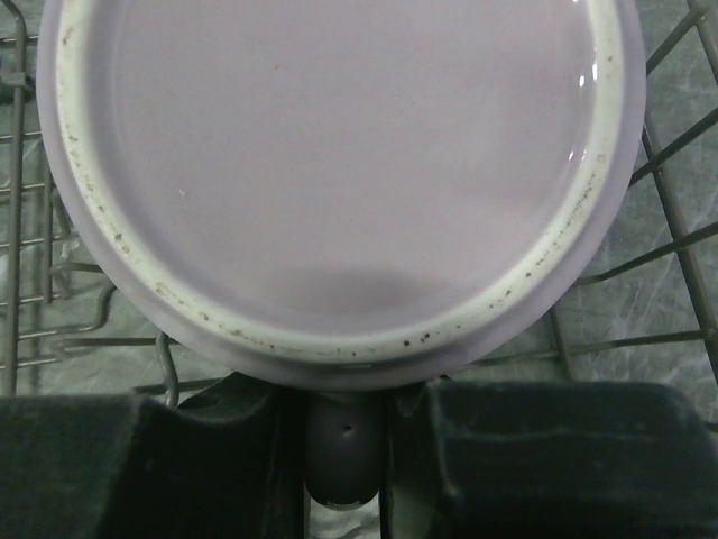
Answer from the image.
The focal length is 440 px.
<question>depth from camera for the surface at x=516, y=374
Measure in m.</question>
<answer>0.189 meters.</answer>
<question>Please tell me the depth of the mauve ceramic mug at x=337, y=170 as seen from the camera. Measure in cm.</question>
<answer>7.3 centimeters.</answer>
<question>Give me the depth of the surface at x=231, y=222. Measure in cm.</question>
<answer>7.2 centimeters.</answer>
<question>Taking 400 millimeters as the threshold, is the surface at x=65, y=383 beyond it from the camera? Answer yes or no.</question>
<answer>No.</answer>
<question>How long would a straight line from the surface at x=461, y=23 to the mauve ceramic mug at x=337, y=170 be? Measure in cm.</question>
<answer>3.3 centimeters.</answer>
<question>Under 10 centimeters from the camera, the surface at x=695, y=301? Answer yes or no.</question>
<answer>No.</answer>
